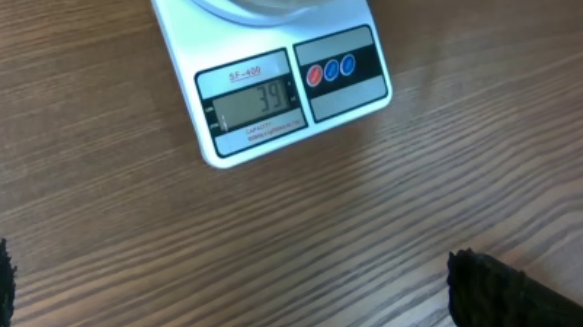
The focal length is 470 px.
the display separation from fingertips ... 21 cm
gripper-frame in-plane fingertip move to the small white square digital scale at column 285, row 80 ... right by 3 cm, then down by 5 cm
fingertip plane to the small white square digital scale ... 21 cm
